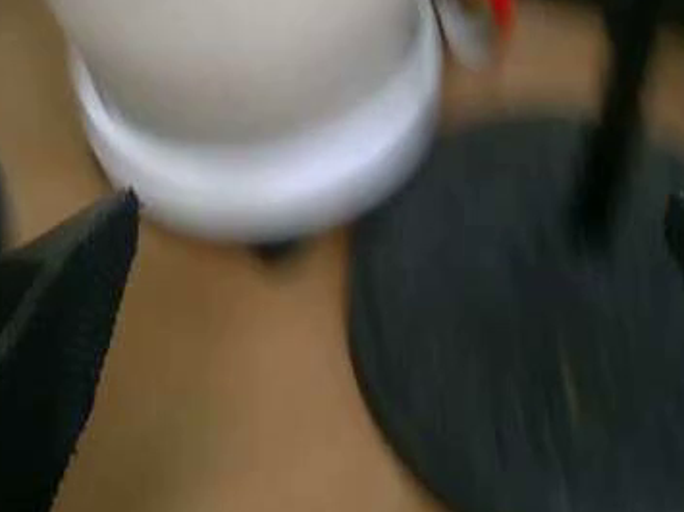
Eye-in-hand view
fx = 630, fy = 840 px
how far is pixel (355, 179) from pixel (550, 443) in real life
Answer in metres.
0.24 metres.

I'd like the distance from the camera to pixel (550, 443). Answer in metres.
0.46 metres.

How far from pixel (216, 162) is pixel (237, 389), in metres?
0.16 metres.

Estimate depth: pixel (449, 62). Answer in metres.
0.76 metres.

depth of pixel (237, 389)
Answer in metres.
0.54 metres.

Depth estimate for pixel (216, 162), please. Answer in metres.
0.58 metres.

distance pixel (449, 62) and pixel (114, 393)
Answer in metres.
0.48 metres.

